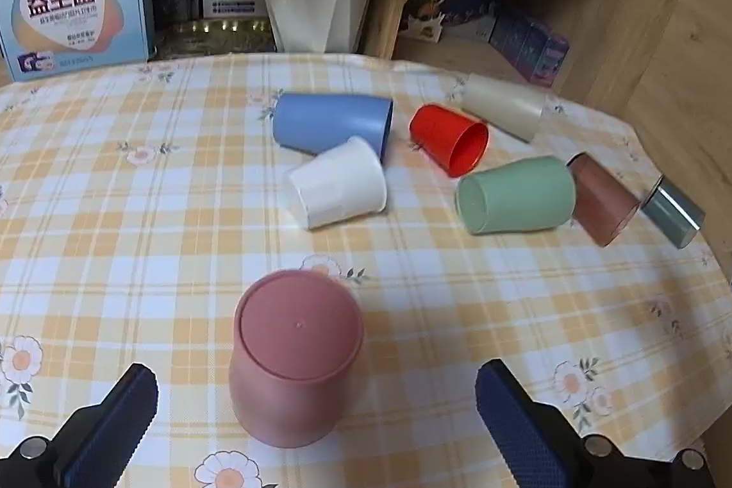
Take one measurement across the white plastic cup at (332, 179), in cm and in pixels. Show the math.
True size ≈ 5.5 cm
Edges: (325, 151), (344, 220)
Apparent size = √((344 − 325)² + (220 − 151)²) = 72 px
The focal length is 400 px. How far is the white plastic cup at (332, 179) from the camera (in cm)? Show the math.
Depth = focal length × true size / apparent size = 400 × 5.5 / 72 = 30.6 cm
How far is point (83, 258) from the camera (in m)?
0.277
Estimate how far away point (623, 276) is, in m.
0.333
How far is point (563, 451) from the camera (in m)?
0.065
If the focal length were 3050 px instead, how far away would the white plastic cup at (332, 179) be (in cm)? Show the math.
Depth = focal length × true size / apparent size = 3050 × 5.5 / 72 = 233.0 cm
